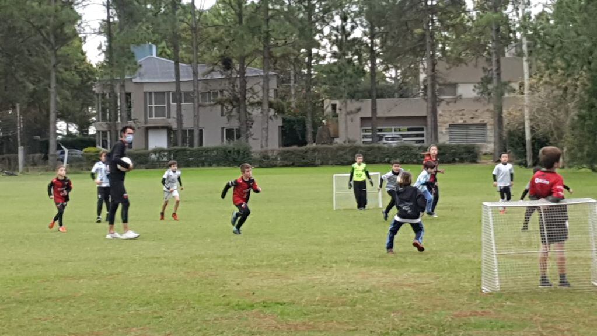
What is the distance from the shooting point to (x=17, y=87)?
6288 centimetres

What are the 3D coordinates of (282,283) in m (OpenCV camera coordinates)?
(-0.19, 1.35, 9.26)

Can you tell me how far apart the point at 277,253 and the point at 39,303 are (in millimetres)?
4578

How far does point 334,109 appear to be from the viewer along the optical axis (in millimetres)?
74875

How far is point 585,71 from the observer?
27.9m

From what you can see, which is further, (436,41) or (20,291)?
(436,41)

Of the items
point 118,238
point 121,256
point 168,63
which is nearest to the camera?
point 121,256

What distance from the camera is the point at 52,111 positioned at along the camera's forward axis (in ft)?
196

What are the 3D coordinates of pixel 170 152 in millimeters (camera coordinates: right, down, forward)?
(-9346, -1110, 57844)

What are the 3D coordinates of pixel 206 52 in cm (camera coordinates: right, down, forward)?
(-796, -998, 6869)

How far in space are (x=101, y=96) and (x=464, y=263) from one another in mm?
65001

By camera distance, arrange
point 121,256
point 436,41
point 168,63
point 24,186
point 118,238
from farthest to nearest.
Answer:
point 168,63 → point 436,41 → point 24,186 → point 118,238 → point 121,256

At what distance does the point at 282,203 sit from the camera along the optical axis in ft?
86.5

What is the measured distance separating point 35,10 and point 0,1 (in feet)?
8.73

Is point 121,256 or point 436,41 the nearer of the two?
point 121,256

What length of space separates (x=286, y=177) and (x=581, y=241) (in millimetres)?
35392

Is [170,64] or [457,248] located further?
[170,64]

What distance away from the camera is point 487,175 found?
41.3 m

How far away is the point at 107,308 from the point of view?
25.9ft

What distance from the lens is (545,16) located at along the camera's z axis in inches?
1130

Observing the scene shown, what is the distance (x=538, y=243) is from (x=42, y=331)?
5.16m

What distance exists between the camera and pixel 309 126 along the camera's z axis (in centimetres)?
6738

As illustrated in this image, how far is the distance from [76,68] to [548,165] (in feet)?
223
